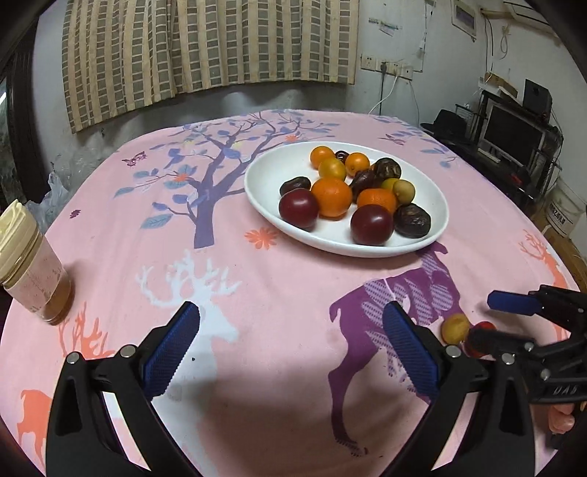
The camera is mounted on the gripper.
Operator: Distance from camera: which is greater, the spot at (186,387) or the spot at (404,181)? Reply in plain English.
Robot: For the spot at (186,387) versus the spot at (404,181), the deeper object is the spot at (404,181).
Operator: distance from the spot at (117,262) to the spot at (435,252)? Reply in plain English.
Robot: The distance from the spot at (117,262) to the spot at (435,252) is 13.8 inches.
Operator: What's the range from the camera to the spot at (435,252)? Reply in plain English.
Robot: The image puts the spot at (435,252) at a depth of 8.3 inches.
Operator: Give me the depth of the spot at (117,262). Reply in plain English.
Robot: The spot at (117,262) is at a depth of 7.6 inches.
